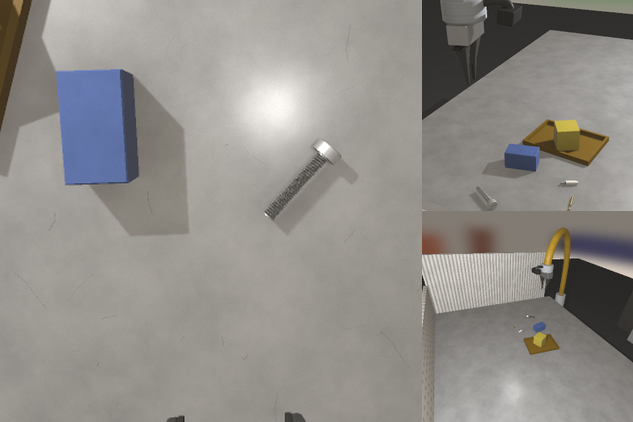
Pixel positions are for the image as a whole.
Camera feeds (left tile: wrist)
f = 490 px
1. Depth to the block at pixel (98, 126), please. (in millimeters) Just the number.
302
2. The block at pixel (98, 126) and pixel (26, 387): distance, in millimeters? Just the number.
210
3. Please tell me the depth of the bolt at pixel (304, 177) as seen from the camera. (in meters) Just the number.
0.330
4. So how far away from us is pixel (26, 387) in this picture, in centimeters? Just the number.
37.9
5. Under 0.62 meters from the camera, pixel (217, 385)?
yes
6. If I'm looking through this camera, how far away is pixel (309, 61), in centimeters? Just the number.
32.8
